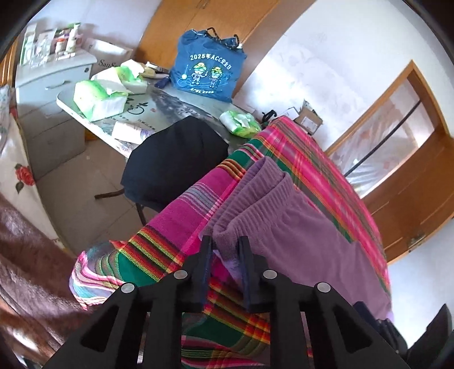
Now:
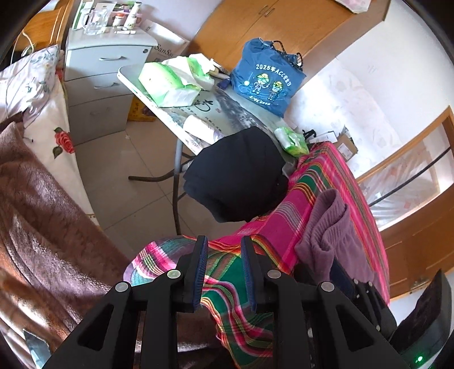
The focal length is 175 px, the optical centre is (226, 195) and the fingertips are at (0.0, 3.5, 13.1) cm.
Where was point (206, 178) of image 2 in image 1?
[139, 179]
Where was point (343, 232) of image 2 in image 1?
[281, 206]
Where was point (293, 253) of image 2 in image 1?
[197, 241]
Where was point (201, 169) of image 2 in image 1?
[134, 172]
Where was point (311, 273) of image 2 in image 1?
[222, 261]
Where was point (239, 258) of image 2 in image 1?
[122, 254]
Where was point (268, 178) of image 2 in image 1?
[207, 164]
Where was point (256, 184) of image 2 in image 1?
[193, 174]
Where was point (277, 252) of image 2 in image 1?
[172, 242]
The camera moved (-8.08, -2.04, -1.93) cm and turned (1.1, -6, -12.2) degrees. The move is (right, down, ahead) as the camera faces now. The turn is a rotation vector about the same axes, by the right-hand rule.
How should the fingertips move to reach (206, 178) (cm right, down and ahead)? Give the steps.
Match in image 1: (139, 179)
Lens distortion: too large to triangulate
Estimated depth ≈ 31.5 cm
Right of the camera = (x - centre x) × depth / focal length = (206 - 226) × 31.5 / 175 = -3.6 cm
Down from the camera = (y - centre y) × depth / focal length = (178 - 195) × 31.5 / 175 = -3.1 cm
Offset = (right, down, depth) - fingertips = (-3.6, -3.1, 31.5) - (0.0, 3.5, 13.1) = (-3.6, -6.6, 18.4) cm
If I closed now, would that point be between the fingertips? no
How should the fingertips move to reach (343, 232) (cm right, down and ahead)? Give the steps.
Match in image 1: (281, 206)
Lens distortion: too large to triangulate
Estimated depth ≈ 18.6 cm
Right of the camera ≈ 15.1 cm
Down from the camera ≈ 4.9 cm
Offset = (right, down, depth) - fingertips = (15.1, 4.9, 18.6) - (0.0, 3.5, 13.1) = (15.1, 1.4, 5.5) cm
If I closed now, would that point be between the fingertips? no
